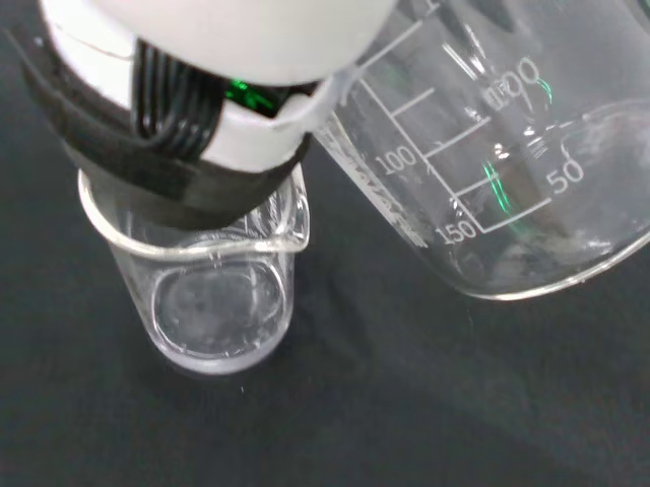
* **estimated depth of point (36,294):** 27.5 cm.
* **nearer of point (86,357) and point (4,141):** Point (86,357).
* **camera depth of point (354,454):** 24.6 cm.
* **distance from camera to point (455,344):** 27.5 cm.
* **point (395,285) camera distance:** 29.0 cm.
* **point-to-point distance point (86,357)–point (36,294):** 4.0 cm.
* **point (261,356) distance from viewpoint:** 26.5 cm.
